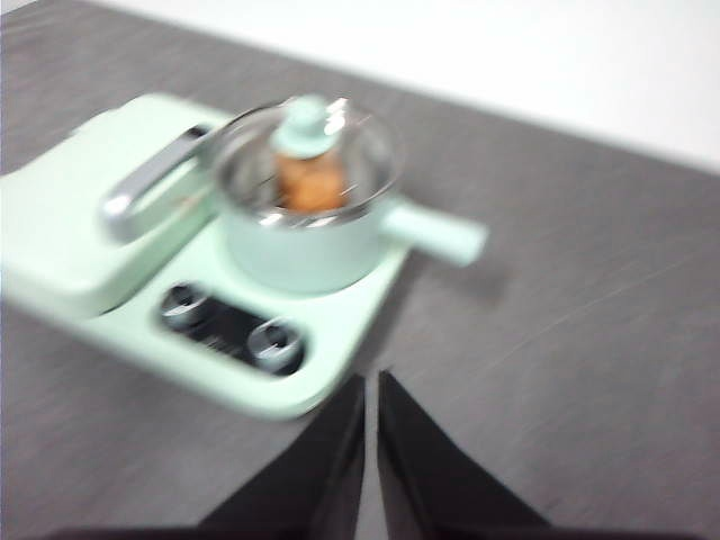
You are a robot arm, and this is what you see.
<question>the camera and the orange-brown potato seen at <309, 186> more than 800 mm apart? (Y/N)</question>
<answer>N</answer>
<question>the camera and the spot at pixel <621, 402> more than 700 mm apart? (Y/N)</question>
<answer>N</answer>
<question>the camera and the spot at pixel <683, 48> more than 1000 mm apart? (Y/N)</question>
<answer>N</answer>
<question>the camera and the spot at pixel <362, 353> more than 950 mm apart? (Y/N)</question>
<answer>N</answer>
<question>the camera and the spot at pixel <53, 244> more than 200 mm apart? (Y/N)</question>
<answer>Y</answer>
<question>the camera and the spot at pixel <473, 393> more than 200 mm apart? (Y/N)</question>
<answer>Y</answer>
